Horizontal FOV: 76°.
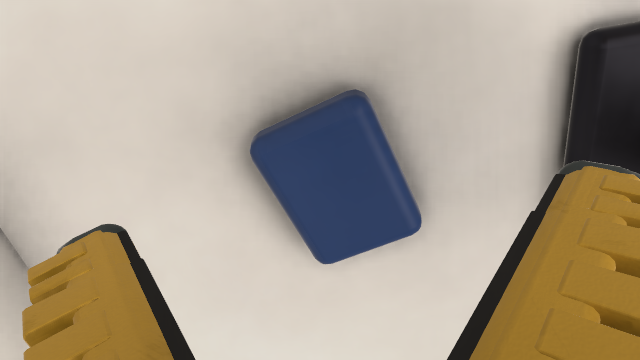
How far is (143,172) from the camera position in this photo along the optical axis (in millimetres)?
214

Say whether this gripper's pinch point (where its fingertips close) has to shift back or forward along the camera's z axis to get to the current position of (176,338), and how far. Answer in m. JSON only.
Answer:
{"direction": "back", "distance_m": 0.040}

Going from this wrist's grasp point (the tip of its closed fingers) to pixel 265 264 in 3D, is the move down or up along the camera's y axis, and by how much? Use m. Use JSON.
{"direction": "down", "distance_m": 0.033}

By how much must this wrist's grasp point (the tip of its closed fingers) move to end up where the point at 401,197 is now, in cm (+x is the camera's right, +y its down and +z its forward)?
(3.4, -0.9, 7.6)

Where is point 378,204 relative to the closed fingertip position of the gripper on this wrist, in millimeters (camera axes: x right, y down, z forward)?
(23, -5, 77)

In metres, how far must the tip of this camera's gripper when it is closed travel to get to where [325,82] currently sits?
0.094

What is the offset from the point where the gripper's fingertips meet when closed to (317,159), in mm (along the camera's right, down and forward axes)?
(-6, -26, 66)

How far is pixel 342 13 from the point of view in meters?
0.173

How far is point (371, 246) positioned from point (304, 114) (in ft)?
0.245

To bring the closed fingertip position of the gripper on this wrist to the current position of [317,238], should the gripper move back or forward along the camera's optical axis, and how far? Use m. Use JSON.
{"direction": "forward", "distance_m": 0.088}

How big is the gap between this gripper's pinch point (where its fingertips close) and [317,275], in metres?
0.135

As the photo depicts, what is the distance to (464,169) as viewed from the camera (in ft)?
0.682

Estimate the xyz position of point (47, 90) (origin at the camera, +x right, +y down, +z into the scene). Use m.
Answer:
(-0.128, -0.042, 0.193)

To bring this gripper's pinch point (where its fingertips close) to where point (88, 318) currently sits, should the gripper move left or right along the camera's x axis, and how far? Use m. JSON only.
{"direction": "left", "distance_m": 0.050}

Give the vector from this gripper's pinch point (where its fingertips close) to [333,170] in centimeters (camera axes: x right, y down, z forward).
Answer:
(0.2, -2.1, 6.8)

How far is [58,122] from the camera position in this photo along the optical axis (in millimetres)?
201

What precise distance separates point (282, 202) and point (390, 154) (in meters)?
0.055

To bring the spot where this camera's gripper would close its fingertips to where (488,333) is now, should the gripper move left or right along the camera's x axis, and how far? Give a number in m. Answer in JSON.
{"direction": "right", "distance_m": 0.022}

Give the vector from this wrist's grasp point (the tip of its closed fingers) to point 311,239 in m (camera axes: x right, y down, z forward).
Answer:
(-0.009, 0.013, 0.089)

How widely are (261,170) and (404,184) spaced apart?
0.067 meters
